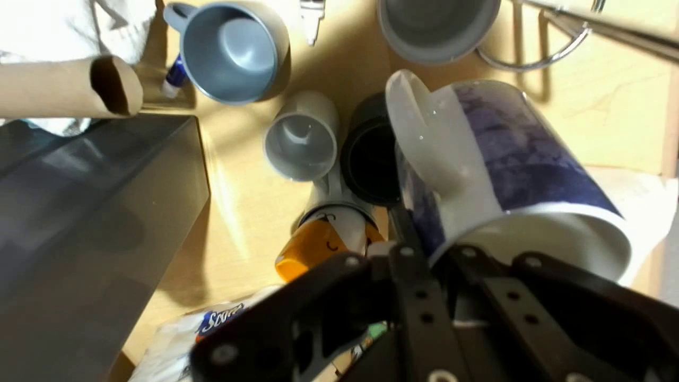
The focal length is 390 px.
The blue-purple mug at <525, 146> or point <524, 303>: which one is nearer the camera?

Point <524, 303>.

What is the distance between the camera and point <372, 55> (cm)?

About 42.7 cm.

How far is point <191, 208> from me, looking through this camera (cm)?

About 45.9 cm.

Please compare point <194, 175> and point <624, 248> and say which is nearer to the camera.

Point <624, 248>.

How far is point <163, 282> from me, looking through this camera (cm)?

About 62.1 cm.

